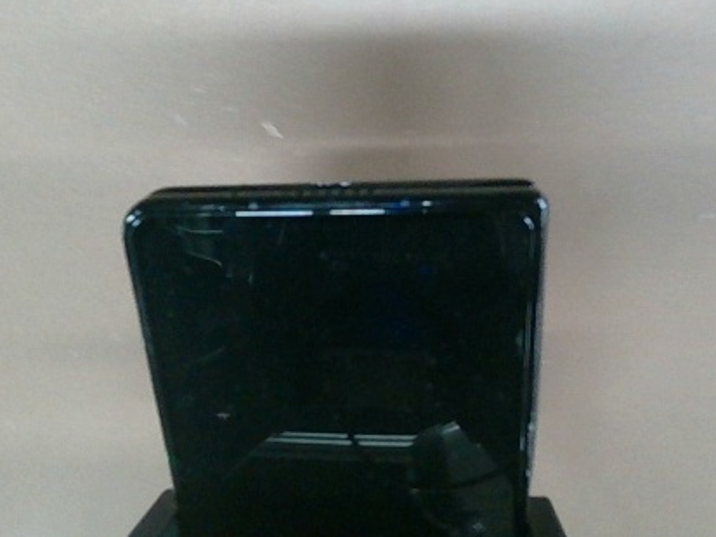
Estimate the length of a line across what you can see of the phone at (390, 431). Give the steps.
True span ≈ 7.0 cm
Opposite edges: (163, 431), (533, 431)
Span in pixels = 533 − 163 = 370 px
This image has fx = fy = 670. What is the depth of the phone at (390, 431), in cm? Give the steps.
Depth = focal length × true span ÷ span in pixels = 670 × 7.0 ÷ 370 = 12.7 cm
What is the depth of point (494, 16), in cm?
18.9
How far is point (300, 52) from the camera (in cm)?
19.6
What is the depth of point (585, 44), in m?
0.19
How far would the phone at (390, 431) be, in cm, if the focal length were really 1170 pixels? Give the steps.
Depth = focal length × true span ÷ span in pixels = 1170 × 7.0 ÷ 370 = 22.1 cm
